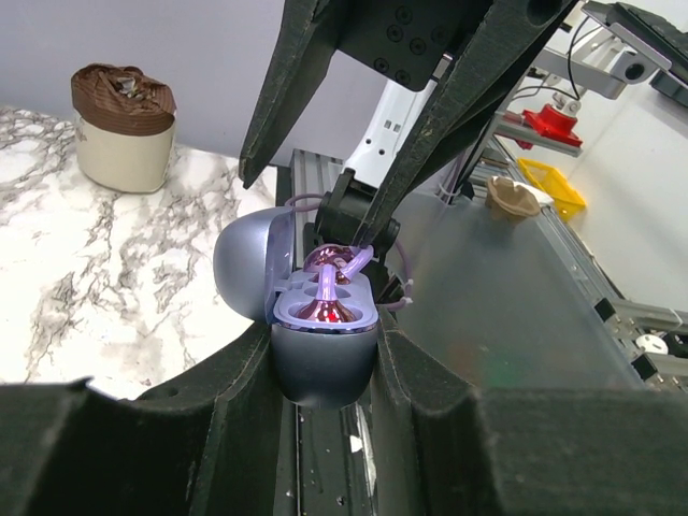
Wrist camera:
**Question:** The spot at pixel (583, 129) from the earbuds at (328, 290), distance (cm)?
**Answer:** 307 centimeters

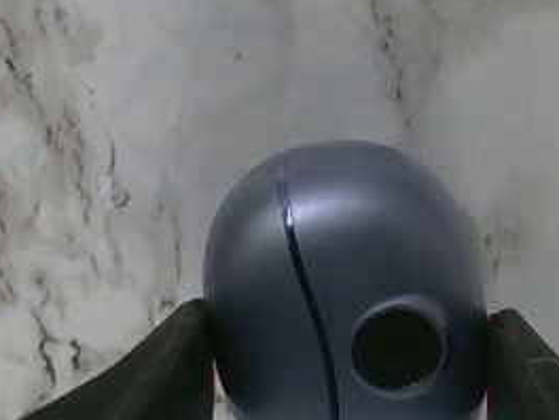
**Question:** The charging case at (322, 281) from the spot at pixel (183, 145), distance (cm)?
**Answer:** 5 centimeters

